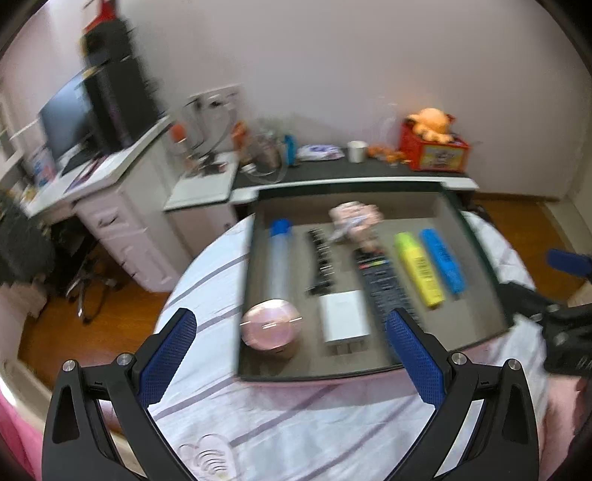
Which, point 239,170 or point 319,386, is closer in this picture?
point 319,386

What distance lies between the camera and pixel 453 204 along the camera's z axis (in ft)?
0.872

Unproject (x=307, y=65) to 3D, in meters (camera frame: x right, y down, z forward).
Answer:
(0.055, -0.750, 0.779)

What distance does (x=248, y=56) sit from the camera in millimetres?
734

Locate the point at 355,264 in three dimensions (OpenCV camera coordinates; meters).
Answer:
(0.071, 0.028, 0.266)

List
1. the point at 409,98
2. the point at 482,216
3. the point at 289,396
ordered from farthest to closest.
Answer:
1. the point at 482,216
2. the point at 409,98
3. the point at 289,396

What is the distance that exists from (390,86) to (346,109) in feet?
0.831

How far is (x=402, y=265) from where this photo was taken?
0.876ft

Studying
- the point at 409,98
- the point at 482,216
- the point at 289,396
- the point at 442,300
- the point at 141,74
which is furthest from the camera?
the point at 482,216

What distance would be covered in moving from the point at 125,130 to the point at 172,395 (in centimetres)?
88.1

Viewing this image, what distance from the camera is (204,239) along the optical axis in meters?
1.009

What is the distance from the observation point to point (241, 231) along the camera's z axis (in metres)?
0.330

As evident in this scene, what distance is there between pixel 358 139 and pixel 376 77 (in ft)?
1.114

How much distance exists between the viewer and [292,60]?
758 mm

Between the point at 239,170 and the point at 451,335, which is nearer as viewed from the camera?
the point at 451,335

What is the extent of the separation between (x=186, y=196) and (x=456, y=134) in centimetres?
134.4

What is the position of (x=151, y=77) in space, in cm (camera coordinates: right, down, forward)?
(-66.8, -77.3, 71.5)

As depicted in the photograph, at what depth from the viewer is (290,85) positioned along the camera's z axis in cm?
84.9

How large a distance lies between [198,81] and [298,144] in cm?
58.2

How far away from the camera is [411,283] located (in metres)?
0.249

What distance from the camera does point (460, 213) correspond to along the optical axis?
0.831 feet

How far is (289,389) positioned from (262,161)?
101.0 centimetres

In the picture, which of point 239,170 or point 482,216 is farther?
point 482,216
